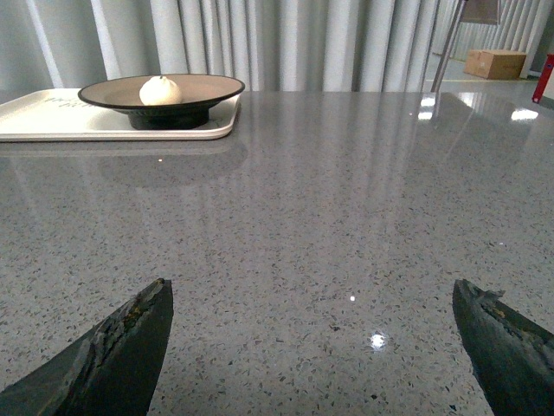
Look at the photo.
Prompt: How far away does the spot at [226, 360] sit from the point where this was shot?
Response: Approximately 17 centimetres.

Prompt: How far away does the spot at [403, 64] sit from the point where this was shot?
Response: Approximately 68 centimetres.

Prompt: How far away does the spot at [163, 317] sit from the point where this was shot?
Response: Approximately 9 centimetres.

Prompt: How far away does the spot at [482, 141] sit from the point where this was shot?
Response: Approximately 45 centimetres.

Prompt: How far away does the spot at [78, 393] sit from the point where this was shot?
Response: Approximately 6 centimetres.

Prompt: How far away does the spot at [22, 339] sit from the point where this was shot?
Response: Approximately 18 centimetres.

